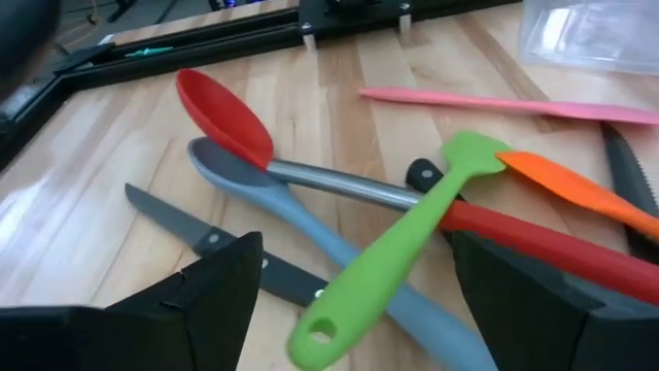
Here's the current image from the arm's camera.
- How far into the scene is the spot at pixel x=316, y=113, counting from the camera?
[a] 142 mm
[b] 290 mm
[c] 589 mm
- [b] 290 mm
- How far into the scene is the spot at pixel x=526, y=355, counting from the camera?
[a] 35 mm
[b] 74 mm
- [b] 74 mm
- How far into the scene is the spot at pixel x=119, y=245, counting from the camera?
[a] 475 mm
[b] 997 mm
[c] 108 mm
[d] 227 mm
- [d] 227 mm
